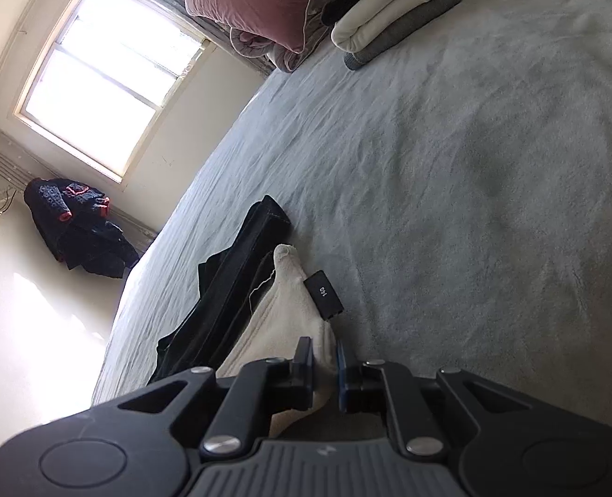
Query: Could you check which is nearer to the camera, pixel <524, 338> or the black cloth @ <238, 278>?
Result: pixel <524, 338>
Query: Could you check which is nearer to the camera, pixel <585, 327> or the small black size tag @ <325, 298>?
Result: pixel <585, 327>
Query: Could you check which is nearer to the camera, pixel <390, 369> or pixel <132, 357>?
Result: pixel <390, 369>
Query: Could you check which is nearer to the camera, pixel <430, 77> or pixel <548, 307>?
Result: pixel <548, 307>
